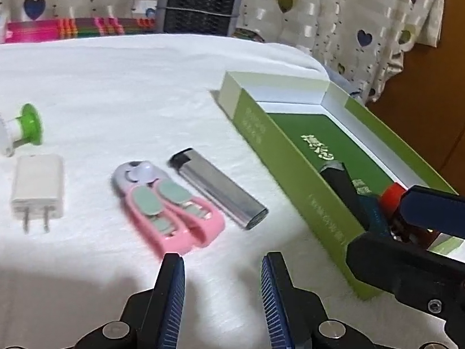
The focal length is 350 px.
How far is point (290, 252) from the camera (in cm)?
21.9
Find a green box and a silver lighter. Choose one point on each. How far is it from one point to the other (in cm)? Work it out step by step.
Green box: at (298, 122), depth ≈ 35.8 cm
Silver lighter: at (192, 165), depth ≈ 24.7 cm
Offset in the image plane ≈ 11.3 cm
Depth offset = 35.8 - 24.7 = 11.1 cm
Distance = √(offset in the image plane² + depth offset²) = √(11.3² + 11.1²) = 15.8 cm
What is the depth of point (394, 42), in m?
0.890
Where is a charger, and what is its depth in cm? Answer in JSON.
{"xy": [38, 188], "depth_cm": 18.9}
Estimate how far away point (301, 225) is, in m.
0.241
